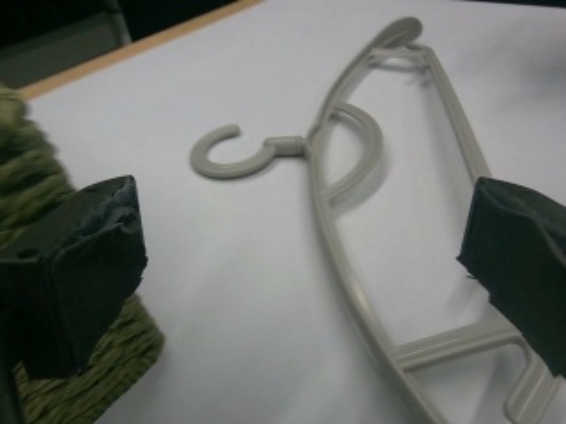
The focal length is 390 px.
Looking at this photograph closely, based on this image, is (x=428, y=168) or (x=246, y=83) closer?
(x=428, y=168)

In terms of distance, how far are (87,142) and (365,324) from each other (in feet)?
0.878

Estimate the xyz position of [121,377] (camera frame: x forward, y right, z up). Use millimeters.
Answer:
(154, -66, -67)

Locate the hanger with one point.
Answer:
(331,239)

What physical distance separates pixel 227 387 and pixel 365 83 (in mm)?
292

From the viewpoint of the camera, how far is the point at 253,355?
0.169 m

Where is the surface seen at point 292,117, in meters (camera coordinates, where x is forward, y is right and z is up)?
(0.319, 0.008, 0.079)

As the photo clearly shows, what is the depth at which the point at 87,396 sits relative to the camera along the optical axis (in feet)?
0.472

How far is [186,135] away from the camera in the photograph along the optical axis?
0.312 m

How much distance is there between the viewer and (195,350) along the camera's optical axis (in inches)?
6.81

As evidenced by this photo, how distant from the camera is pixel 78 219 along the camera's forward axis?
7.4 cm

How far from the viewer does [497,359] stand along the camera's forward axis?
0.523 feet

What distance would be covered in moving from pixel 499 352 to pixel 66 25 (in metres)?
1.876

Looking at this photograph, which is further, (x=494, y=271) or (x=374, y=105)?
(x=374, y=105)

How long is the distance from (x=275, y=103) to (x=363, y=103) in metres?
0.077

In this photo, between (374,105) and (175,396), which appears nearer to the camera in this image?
(175,396)

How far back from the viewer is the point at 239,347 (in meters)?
0.173

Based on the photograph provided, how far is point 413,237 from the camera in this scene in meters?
0.213
